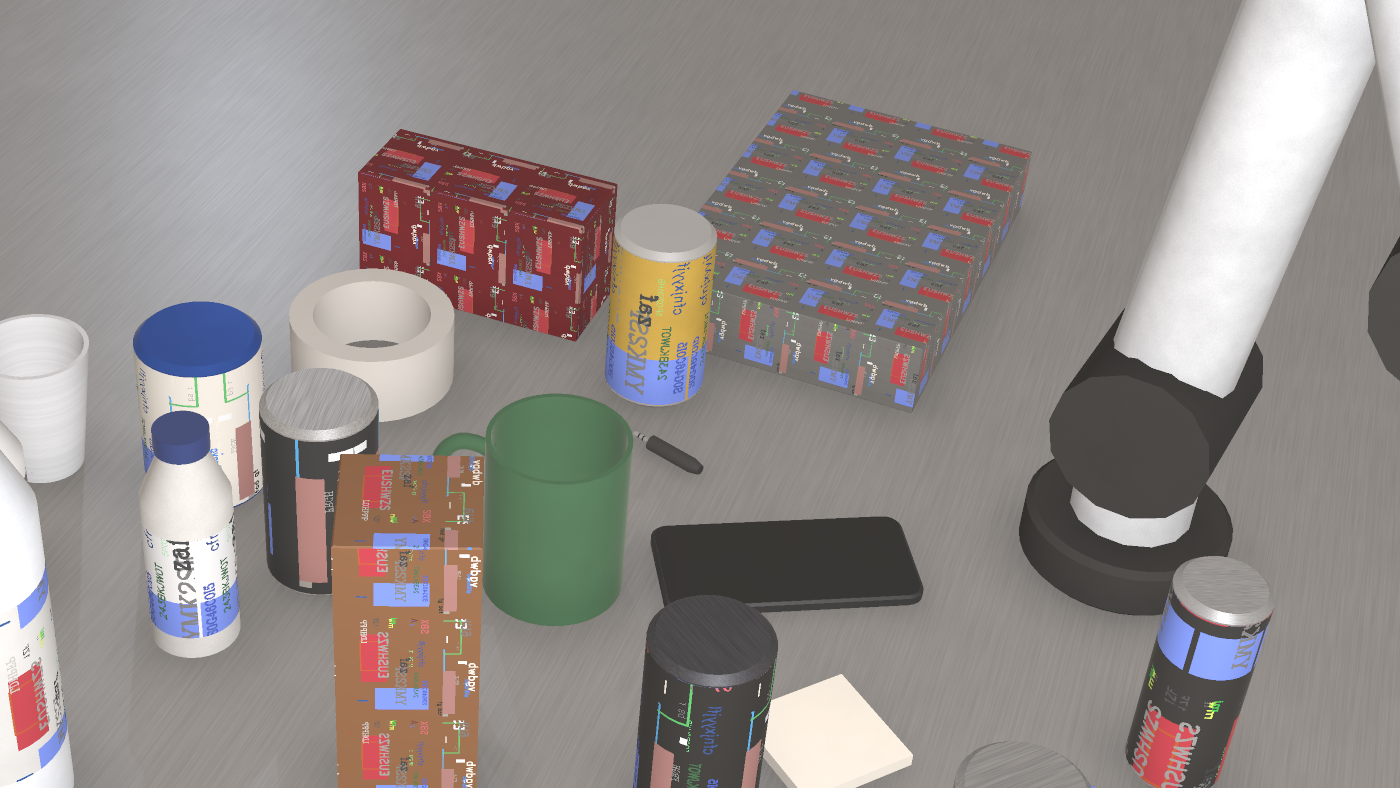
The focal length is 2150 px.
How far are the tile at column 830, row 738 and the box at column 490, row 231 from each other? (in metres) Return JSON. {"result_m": 0.45}
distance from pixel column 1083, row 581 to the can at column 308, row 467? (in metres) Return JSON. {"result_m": 0.46}
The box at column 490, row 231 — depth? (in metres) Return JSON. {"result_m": 1.44}
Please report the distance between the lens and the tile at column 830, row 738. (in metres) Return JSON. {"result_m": 1.18}
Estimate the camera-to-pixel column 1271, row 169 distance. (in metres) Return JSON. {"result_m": 1.12}
